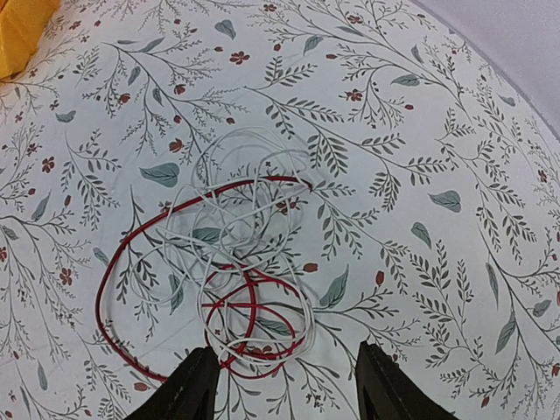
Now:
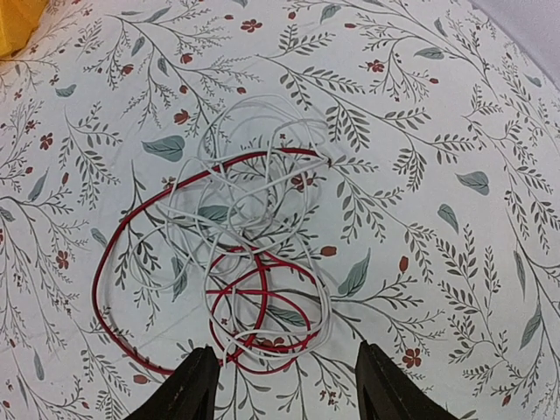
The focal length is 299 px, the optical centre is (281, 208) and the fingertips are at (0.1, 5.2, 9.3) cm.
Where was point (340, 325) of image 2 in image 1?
[322, 334]
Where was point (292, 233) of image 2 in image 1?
[277, 251]
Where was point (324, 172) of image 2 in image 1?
[305, 196]
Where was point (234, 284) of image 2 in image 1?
[225, 298]
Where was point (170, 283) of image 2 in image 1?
[167, 298]
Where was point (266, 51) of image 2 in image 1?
[253, 82]
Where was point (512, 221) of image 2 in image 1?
[484, 236]
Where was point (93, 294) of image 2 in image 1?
[96, 308]
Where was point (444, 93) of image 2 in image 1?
[418, 118]
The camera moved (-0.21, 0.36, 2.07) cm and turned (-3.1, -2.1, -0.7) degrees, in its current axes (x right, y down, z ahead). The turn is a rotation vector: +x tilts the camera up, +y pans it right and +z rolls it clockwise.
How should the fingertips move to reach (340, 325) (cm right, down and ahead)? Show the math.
Match in image 1: (322, 334)
Lens distortion: small
Without the rotation = (322, 334) rotated by (3.1, 2.1, 0.7) degrees = (331, 317)
Shift in x = 331 − 340 = -9 px, too small to triangulate
Depth ≈ 17.0 cm
Right of the camera ≈ 3.6 cm
Down from the camera ≈ 7.2 cm
Offset = (right, down, depth) − fingertips = (3.6, 7.2, 17.0) − (0.1, 5.2, 9.3) = (3.5, 2.0, 7.7) cm
Between the fingers? no
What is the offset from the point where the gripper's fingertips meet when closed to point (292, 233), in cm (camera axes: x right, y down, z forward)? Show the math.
Match in image 1: (277, 251)
Lens distortion: small
Without the rotation = (277, 251) rotated by (3.1, 2.1, 0.7) degrees = (288, 235)
Shift in x = 288 − 292 = -4 px, too small to triangulate
Depth ≈ 17.5 cm
Right of the camera = (x − centre x) × depth / focal length = (292 − 281) × 17.5 / 299 = 0.6 cm
Down from the camera = (y − centre y) × depth / focal length = (233 − 208) × 17.5 / 299 = 1.5 cm
Offset = (right, down, depth) − fingertips = (0.6, 1.5, 17.5) − (0.1, 5.2, 9.3) = (0.5, -3.7, 8.2) cm
Between the fingers? no
